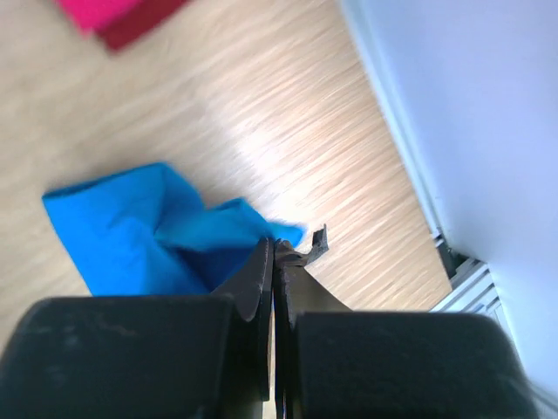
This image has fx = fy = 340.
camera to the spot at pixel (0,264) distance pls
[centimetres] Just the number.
30.0
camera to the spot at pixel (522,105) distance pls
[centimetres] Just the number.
31.5
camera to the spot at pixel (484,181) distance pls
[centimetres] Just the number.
41.2
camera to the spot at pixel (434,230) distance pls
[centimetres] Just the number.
50.5
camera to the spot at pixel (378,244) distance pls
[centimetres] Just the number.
43.8
